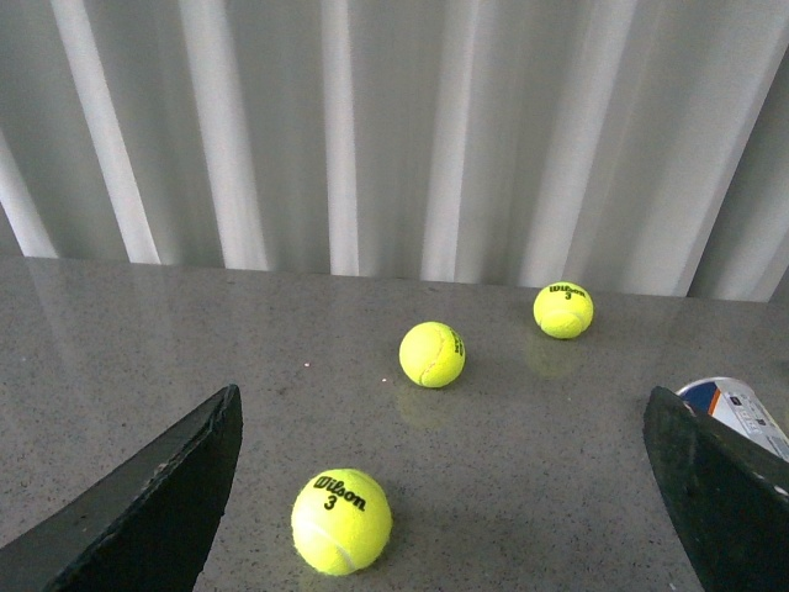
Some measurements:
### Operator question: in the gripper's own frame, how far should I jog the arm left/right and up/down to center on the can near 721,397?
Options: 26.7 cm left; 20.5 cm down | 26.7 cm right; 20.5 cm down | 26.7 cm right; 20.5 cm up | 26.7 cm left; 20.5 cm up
26.7 cm right; 20.5 cm down

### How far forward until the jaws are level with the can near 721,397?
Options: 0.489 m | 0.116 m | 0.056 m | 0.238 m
0.238 m

